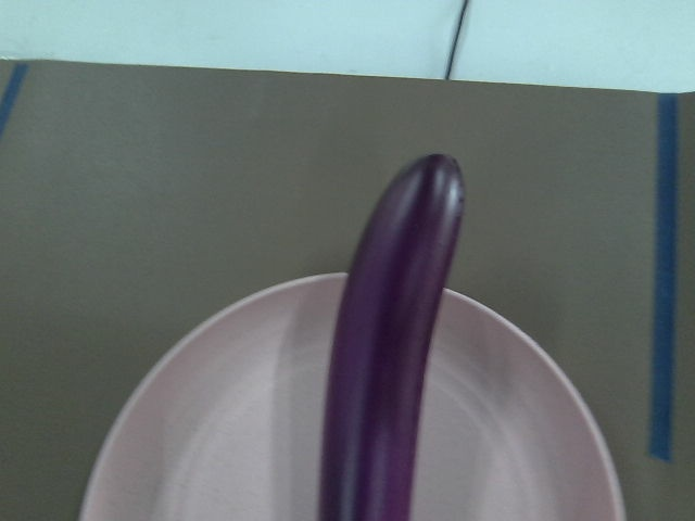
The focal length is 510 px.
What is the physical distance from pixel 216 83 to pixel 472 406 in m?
0.24

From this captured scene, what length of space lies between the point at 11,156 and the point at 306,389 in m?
0.24

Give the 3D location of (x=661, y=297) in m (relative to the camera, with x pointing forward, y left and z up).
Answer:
(0.242, -0.151, -0.017)

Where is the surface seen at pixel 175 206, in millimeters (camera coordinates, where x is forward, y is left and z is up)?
(290, 99, 33)

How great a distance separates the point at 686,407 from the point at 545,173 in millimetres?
129

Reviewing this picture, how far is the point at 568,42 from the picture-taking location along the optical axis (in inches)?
12.54

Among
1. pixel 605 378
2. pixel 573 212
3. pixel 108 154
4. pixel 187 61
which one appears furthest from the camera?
pixel 187 61

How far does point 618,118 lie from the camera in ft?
0.89

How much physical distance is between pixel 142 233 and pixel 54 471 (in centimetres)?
13.1

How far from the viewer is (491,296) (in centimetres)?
25.2

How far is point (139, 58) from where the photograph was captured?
1.164 feet

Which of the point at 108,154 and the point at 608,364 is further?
the point at 108,154

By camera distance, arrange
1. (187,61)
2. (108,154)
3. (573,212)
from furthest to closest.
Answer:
(187,61) → (108,154) → (573,212)

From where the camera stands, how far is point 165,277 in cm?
27.8

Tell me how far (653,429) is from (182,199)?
0.27 meters

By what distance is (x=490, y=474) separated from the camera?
0.743 ft

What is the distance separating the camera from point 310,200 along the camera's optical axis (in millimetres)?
280

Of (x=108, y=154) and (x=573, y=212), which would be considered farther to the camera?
(x=108, y=154)

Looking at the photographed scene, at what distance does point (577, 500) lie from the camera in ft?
0.69

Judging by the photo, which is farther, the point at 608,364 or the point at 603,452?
the point at 608,364

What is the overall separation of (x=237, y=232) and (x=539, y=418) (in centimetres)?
17.8

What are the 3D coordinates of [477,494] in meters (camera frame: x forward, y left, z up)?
(0.225, -0.058, -0.103)

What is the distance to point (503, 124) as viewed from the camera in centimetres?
27.8
